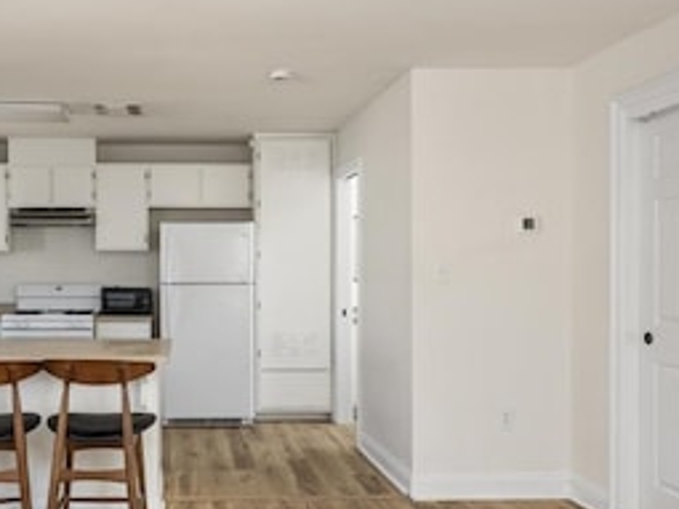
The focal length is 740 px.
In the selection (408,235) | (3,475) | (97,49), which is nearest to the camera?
(3,475)

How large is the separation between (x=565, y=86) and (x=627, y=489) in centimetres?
213

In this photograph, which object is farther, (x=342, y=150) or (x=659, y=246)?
(x=342, y=150)

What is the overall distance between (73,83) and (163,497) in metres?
2.45

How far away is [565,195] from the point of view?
4429 millimetres

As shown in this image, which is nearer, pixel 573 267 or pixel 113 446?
pixel 113 446

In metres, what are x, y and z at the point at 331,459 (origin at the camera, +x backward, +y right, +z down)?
(-4.97, -0.09, 1.36)

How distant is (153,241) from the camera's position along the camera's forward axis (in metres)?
6.27

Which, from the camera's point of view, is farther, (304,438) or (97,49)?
(304,438)

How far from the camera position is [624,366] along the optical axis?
3.97m

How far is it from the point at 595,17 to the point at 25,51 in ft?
8.81

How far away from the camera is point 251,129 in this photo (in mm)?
5834

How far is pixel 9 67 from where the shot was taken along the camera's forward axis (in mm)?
3863

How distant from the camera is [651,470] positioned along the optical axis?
390 cm

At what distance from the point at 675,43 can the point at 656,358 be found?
1434 millimetres

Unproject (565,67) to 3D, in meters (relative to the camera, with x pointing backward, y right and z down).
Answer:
(-4.42, 1.18, -1.01)

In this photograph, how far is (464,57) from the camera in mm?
4115

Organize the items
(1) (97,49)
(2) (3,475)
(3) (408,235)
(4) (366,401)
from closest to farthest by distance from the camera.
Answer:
(2) (3,475), (1) (97,49), (3) (408,235), (4) (366,401)

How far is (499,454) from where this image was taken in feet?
14.1

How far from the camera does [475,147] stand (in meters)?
4.33

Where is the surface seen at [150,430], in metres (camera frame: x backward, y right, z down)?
(-3.43, -0.91, 0.84)

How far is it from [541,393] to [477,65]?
1.83 metres

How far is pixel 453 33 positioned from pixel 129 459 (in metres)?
2.45
